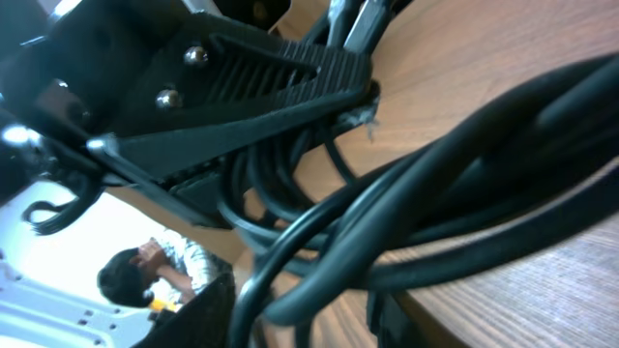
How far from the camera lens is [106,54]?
10.6cm

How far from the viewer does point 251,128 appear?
91 millimetres

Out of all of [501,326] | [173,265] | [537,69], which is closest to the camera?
[501,326]

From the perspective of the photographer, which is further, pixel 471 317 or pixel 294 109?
pixel 471 317

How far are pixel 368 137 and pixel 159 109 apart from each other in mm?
521

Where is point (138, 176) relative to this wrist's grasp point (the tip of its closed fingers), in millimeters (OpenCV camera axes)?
(-58, -34, 14)

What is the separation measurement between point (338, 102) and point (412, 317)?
57 mm

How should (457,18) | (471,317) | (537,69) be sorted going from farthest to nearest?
(457,18)
(537,69)
(471,317)

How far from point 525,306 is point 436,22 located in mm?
577

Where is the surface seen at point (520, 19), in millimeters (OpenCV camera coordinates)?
(265, -190, 383)

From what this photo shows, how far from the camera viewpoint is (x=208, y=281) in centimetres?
119.9

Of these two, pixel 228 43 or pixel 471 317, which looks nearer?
pixel 228 43

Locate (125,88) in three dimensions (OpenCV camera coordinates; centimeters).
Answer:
(-6.2, -2.9, 10.6)

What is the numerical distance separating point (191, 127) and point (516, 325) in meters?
0.231

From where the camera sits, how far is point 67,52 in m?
0.098

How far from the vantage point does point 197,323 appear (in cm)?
6.4

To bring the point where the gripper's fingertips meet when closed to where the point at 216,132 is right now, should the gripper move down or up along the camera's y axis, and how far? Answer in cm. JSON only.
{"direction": "up", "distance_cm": 4.7}

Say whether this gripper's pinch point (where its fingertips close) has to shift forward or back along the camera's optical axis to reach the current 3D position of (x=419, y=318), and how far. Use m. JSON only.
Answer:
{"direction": "back", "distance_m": 0.029}

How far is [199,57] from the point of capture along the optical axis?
4.20 inches

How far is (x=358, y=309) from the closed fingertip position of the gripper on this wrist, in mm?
277

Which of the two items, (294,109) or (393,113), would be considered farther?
(393,113)

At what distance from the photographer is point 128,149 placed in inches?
3.74

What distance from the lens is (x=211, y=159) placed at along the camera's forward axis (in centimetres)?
11.1

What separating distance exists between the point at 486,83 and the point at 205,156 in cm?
38.0

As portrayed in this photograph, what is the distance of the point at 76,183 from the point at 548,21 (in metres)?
0.448

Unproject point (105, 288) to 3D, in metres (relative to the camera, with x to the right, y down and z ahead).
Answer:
(-0.792, 0.456, 1.227)

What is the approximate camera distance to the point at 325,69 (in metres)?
0.094
